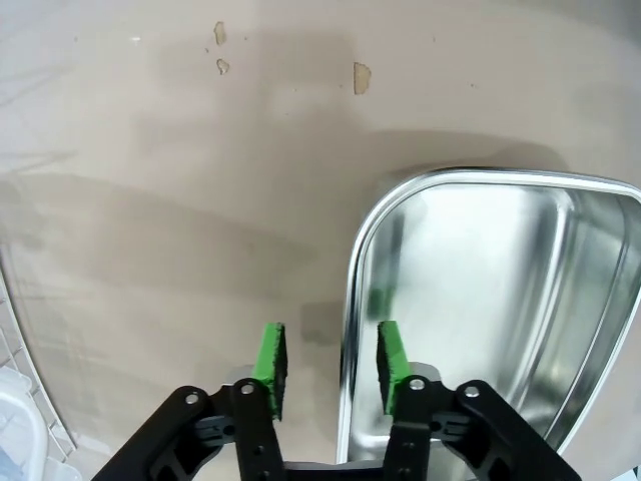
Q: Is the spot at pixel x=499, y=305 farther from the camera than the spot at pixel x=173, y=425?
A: Yes.
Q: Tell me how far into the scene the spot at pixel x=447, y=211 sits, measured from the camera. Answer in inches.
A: 5.9
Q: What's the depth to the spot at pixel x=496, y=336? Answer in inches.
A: 6.9
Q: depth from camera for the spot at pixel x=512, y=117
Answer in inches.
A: 5.3
